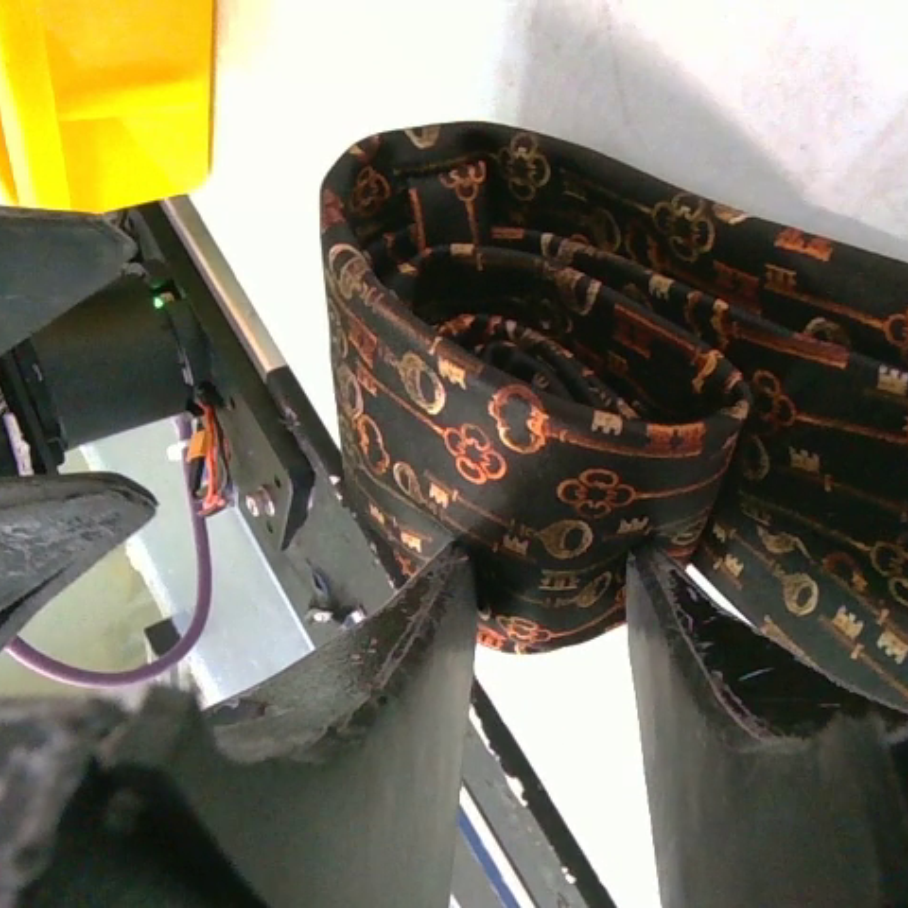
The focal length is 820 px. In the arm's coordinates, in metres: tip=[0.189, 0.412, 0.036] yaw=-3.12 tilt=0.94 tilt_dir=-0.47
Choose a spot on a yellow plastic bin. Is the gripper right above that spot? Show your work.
Yellow plastic bin: pixel (87, 93)
Where the gripper would land: (549, 553)
Error right in the image: about -0.182 m
Error up in the image: about 0.070 m
Image right, in the arm's axes = (cos(yaw), sin(yaw)) = (cos(-3.12), sin(-3.12)) = (-1.000, -0.022)
Image up, in the arm's axes = (-sin(yaw), cos(yaw)) = (0.022, -1.000)
Move = error right * image right + error up * image up = -0.182 * (-1.000, -0.022) + 0.070 * (0.022, -1.000) = (0.184, -0.066) m
Goal = tip + move = (0.189, 0.412) + (0.184, -0.066) = (0.373, 0.346) m
Distance to move = sqrt(0.184^2 + (-0.066)^2) = 0.195 m
Lined up (within 0.02 m)? 0.195 >= 0.02, so no
